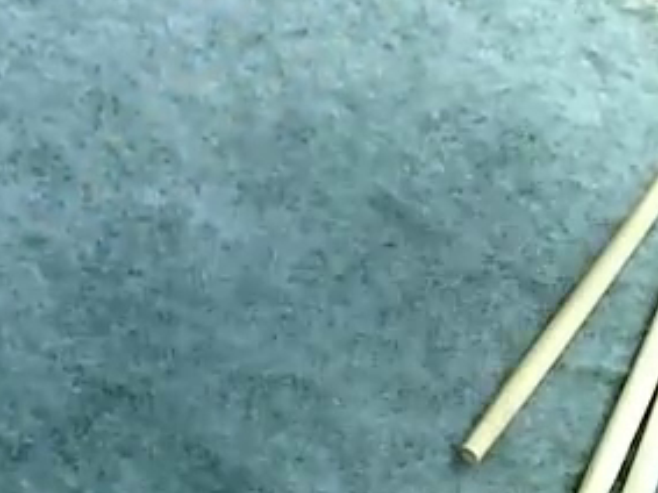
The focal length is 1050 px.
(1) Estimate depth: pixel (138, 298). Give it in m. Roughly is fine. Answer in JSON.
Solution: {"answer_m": 0.21}
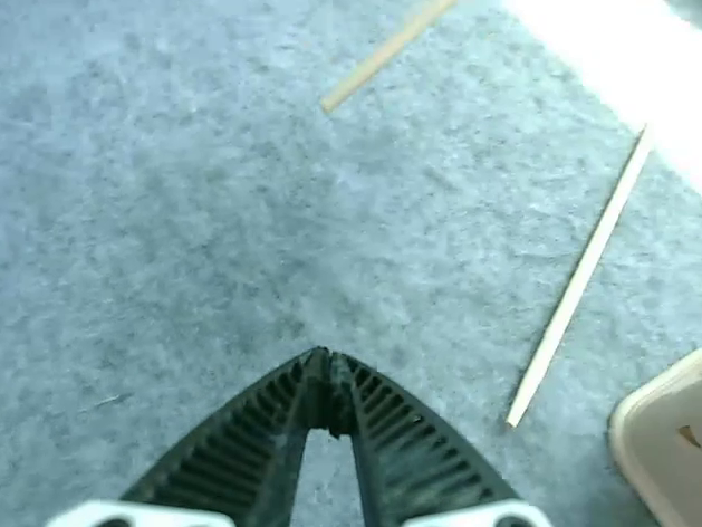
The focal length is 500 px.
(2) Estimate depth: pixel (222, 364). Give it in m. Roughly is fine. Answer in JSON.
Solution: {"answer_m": 0.17}
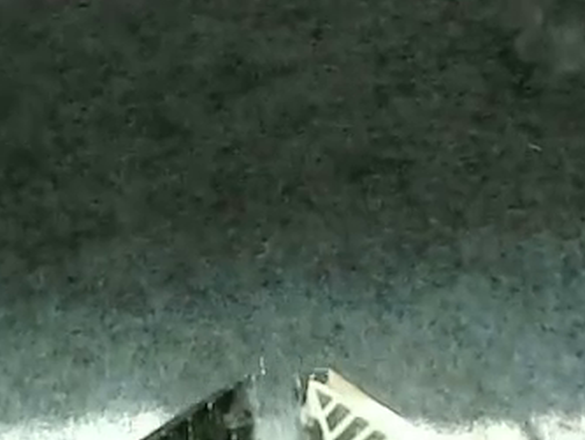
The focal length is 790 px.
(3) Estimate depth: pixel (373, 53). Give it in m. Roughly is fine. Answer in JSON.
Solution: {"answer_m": 0.21}
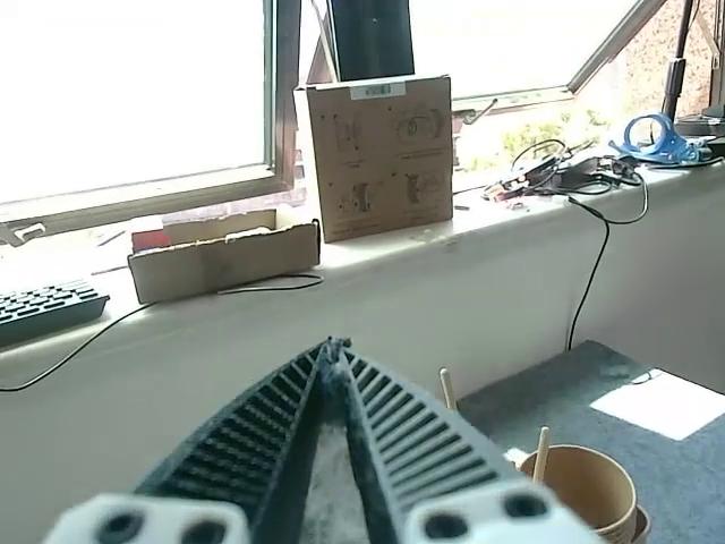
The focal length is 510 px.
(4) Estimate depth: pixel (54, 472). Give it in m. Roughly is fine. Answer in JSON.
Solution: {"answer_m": 0.50}
